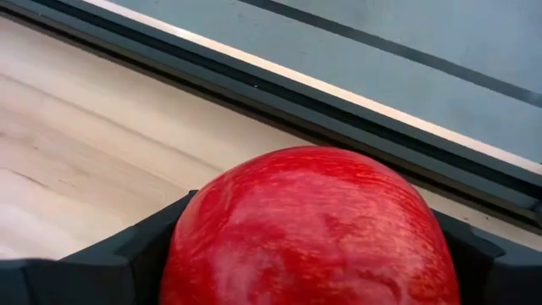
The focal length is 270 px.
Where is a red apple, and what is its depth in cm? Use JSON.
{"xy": [309, 229], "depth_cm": 5.9}
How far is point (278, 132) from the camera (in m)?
0.152
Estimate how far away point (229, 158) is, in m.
0.146
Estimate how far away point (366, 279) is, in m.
0.055
